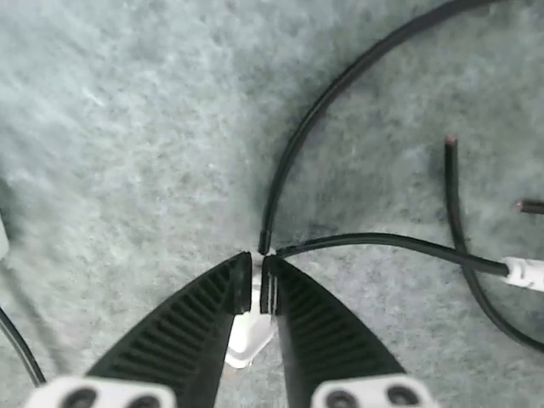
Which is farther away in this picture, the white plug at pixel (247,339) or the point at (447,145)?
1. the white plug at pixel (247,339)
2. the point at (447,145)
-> 1. the white plug at pixel (247,339)
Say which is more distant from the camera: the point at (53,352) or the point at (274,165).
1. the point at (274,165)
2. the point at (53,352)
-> 2. the point at (53,352)
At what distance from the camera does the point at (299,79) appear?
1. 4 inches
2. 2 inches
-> 1. 4 inches
